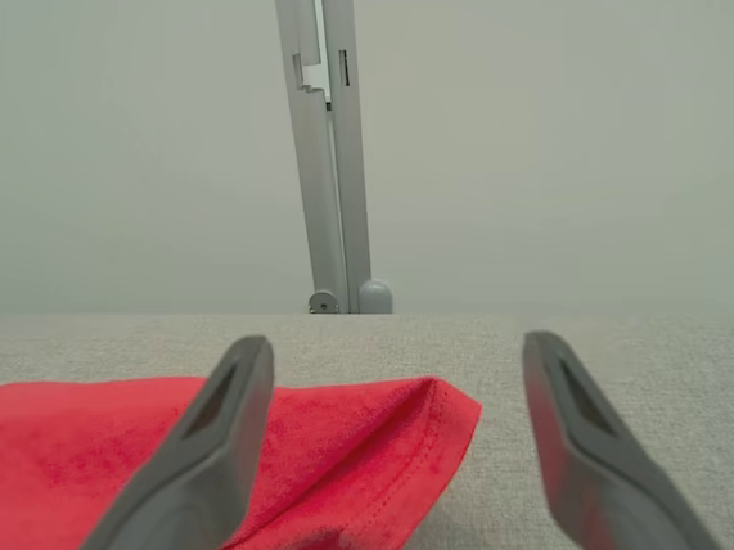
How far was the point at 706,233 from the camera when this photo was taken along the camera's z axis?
66.1cm

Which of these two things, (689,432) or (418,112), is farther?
(418,112)

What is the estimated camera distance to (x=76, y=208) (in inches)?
29.24

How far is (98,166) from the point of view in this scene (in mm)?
716

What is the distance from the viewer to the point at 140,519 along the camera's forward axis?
0.072 metres

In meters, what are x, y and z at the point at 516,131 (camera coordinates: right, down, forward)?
(0.152, -0.144, 0.649)

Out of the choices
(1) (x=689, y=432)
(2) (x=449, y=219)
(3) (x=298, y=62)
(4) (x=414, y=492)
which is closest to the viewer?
(4) (x=414, y=492)

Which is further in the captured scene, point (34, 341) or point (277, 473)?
point (34, 341)

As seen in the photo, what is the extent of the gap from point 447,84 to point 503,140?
0.080m

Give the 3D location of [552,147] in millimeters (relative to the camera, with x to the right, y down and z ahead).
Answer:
(189, -129, 649)

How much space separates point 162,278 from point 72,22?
28.9cm

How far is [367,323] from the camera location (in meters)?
0.419

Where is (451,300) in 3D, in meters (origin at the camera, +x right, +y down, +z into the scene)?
(0.100, 0.030, 0.741)

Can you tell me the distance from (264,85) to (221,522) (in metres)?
0.617

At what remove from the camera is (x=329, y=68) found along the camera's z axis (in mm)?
651

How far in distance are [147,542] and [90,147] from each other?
0.718 m

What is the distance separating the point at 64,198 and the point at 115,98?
5.56 inches

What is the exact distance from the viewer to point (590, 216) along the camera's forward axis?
2.209 feet

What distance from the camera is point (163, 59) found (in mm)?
657

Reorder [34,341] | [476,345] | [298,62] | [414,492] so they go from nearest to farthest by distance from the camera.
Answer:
[414,492]
[476,345]
[34,341]
[298,62]

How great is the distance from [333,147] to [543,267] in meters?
0.266

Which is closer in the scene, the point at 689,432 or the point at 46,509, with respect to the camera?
the point at 46,509

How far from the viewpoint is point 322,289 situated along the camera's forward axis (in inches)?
29.42
